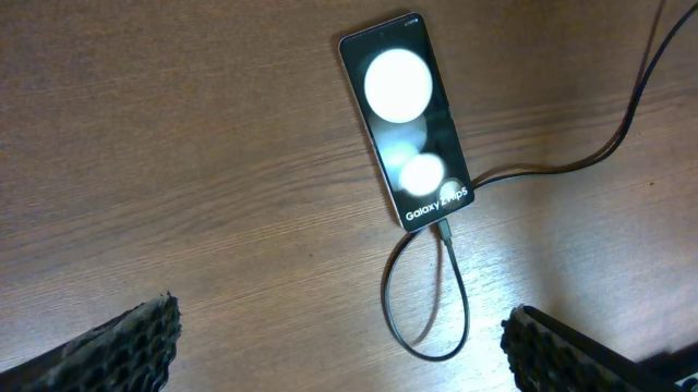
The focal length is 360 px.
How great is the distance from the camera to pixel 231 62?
9.86 inches

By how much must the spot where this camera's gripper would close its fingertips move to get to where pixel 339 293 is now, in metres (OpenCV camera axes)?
(-0.008, 0.050, 0.211)

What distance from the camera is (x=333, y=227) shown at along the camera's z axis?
0.963ft

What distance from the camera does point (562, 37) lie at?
31.4 cm

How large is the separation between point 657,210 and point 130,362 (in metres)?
0.498

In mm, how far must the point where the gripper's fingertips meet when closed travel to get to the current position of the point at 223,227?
200

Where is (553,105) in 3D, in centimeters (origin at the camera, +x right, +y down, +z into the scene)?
(18.9, -8.5, 32.6)

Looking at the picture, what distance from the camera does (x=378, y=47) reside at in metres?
0.266

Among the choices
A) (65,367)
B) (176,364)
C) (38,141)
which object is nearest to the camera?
(65,367)

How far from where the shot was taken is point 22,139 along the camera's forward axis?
0.228 meters

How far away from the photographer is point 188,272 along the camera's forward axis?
0.887 feet

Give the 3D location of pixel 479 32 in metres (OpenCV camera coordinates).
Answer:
(0.108, -0.137, 0.293)

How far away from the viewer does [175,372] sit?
28.3 cm

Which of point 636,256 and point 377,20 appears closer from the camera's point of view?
point 377,20

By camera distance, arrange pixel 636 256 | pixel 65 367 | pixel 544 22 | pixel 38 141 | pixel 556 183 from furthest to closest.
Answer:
1. pixel 636 256
2. pixel 556 183
3. pixel 544 22
4. pixel 38 141
5. pixel 65 367

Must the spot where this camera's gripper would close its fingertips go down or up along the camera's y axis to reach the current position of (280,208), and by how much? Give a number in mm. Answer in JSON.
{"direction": "up", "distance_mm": 24}

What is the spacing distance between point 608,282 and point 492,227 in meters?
0.176

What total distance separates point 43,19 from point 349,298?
0.291m

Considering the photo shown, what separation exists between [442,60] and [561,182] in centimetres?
17.3

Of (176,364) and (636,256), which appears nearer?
(176,364)

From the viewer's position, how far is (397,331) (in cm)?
32.8

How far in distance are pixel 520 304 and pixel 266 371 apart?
0.845 feet

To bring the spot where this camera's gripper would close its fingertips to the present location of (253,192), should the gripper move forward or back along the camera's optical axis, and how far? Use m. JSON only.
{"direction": "forward", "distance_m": 0.176}

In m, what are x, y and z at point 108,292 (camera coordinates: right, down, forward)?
(-0.178, 0.071, 0.259)

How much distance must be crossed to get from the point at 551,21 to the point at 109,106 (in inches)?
14.12

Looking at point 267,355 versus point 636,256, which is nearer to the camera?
point 267,355

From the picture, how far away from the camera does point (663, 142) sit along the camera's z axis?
370mm
